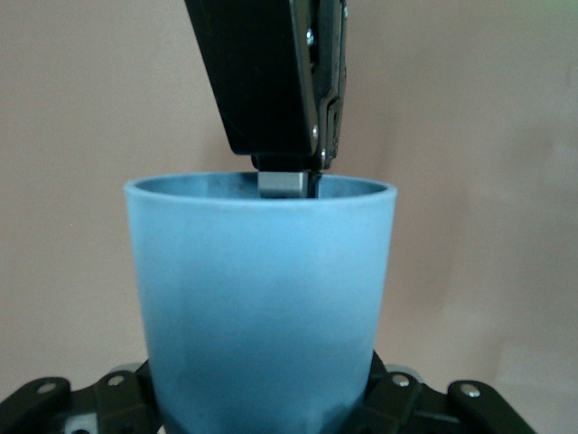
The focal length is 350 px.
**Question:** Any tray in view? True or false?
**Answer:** False

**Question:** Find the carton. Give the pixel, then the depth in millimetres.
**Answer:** No carton visible

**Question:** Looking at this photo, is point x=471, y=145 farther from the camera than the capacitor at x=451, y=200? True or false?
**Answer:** Not in the image

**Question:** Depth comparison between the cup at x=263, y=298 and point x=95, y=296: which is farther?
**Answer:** point x=95, y=296

